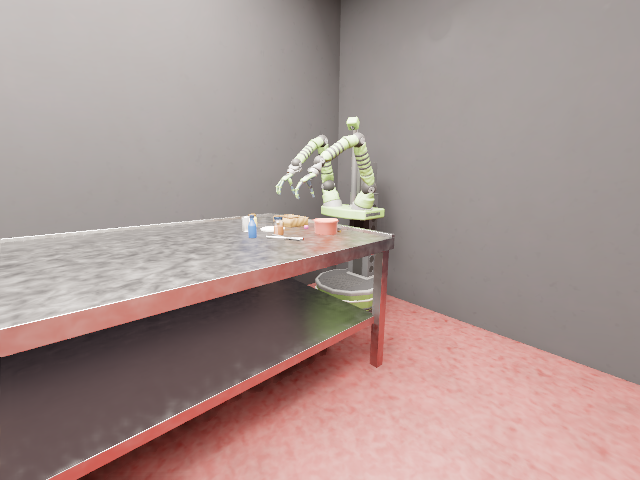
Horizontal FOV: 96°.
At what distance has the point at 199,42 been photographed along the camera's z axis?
6.997 feet

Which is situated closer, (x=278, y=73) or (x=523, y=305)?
(x=523, y=305)

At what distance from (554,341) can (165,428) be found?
2.37 m

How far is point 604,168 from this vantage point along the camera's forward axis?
169.7 cm

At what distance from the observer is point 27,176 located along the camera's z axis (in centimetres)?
165.6

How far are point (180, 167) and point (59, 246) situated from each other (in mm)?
970

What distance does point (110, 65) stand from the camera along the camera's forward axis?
181.9 cm

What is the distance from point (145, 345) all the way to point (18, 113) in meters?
1.46

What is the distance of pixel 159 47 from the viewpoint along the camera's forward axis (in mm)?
1974

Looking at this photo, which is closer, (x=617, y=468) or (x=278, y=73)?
(x=617, y=468)

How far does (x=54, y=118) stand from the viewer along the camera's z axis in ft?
5.55

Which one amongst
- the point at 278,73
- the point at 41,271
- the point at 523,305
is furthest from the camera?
the point at 278,73

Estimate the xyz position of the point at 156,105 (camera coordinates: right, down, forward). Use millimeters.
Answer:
(-1139, -937, 2018)

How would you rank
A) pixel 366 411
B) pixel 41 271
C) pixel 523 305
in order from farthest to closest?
pixel 523 305
pixel 366 411
pixel 41 271

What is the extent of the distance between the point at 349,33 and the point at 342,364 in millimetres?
3059

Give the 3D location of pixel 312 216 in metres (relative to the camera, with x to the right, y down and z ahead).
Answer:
(-0.081, -0.255, 3.144)

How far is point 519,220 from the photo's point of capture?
6.721 feet

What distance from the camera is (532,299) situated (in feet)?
6.75

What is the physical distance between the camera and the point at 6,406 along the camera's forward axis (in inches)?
42.80

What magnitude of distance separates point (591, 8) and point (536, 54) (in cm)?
29.0

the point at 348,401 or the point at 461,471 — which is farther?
the point at 348,401

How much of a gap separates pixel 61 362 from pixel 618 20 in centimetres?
333.7

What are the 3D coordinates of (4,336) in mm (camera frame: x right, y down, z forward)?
(-739, 226, 678)
